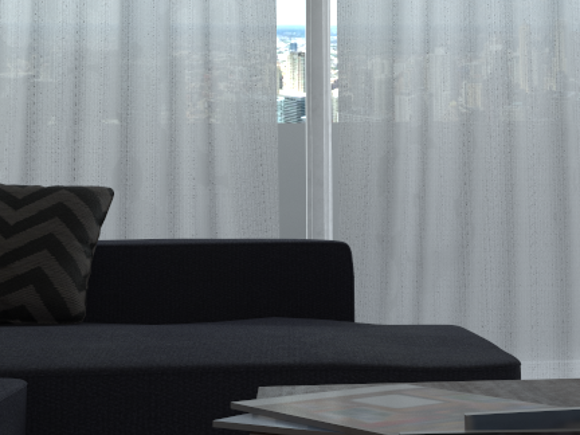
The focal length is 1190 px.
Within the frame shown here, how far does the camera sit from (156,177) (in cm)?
361

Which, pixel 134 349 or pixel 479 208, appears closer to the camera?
pixel 134 349

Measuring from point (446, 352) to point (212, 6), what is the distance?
1.66m

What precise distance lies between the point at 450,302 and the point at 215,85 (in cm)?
95

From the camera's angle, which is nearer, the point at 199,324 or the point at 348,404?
the point at 348,404

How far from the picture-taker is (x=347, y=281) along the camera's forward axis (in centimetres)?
292

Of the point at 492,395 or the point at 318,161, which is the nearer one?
the point at 492,395

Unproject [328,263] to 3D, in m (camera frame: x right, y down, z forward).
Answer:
(0.09, 0.11, 2.92)

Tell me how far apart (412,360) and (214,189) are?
4.98ft

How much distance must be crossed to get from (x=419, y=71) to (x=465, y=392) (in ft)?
7.56

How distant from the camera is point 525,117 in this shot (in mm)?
3566

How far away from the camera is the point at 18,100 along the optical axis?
3.61m

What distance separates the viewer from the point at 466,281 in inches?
138

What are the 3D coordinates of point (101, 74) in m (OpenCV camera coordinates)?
(-0.57, -0.43, 3.62)

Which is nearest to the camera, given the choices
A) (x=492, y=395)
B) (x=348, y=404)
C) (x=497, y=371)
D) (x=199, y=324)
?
(x=348, y=404)

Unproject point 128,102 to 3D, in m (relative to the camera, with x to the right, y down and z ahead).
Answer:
(-0.48, -0.34, 3.54)

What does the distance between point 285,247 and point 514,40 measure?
1.10 metres

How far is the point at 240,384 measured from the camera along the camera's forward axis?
2080 millimetres

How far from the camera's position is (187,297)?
292cm

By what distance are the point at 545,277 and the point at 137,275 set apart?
128 cm

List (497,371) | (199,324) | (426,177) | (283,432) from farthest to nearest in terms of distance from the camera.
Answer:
(426,177)
(199,324)
(497,371)
(283,432)

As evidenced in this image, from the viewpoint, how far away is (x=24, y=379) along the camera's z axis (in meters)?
2.08

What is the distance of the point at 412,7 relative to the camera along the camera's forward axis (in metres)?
3.57
